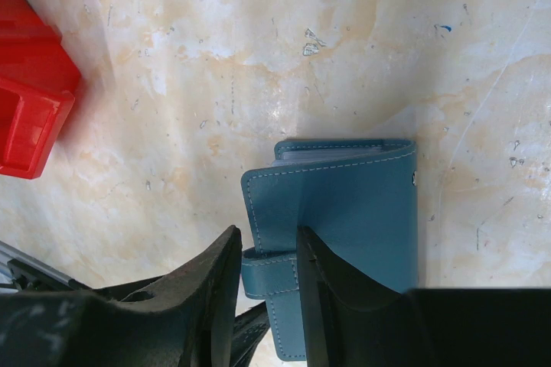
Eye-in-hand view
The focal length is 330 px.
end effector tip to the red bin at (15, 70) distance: 20.3 cm.
